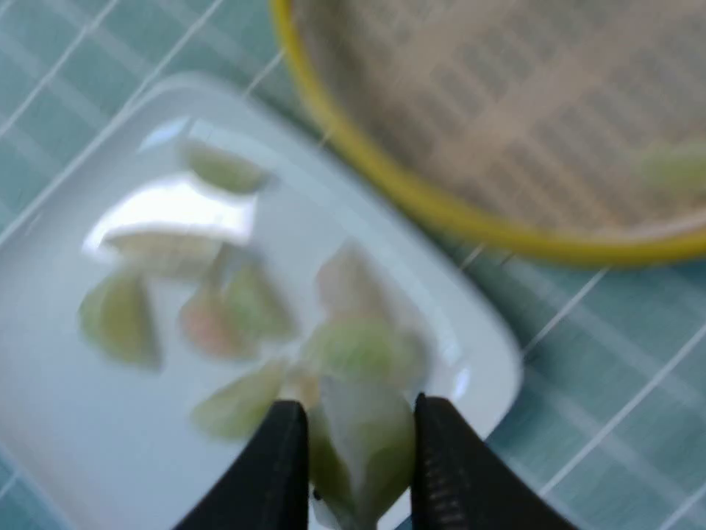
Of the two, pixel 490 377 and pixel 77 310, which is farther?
pixel 77 310

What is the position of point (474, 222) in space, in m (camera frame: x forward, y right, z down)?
(0.252, 0.046, -0.016)

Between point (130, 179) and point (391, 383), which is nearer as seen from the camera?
point (391, 383)

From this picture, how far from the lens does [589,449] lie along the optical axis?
0.990 feet

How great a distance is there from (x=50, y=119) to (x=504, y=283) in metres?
0.255

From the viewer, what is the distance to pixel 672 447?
0.296m

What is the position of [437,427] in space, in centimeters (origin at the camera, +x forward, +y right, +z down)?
(10.1, 1.3, 2.5)

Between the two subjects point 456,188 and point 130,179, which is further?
point 130,179

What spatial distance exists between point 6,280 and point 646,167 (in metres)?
0.312

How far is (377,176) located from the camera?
262 millimetres

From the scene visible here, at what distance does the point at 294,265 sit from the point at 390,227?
52 millimetres

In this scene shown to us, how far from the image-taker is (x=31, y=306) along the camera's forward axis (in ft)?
1.138

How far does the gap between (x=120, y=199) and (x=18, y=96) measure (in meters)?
0.089

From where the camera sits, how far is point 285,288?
0.325 m

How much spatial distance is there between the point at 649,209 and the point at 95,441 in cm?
28.3

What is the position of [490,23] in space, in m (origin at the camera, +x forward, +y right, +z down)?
(0.302, 0.061, -0.108)

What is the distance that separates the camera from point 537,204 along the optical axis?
288 millimetres

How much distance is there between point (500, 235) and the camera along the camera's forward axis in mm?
250

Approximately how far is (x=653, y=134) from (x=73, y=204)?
27.8 cm

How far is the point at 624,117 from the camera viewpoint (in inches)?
11.37

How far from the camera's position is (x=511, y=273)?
1.034 ft
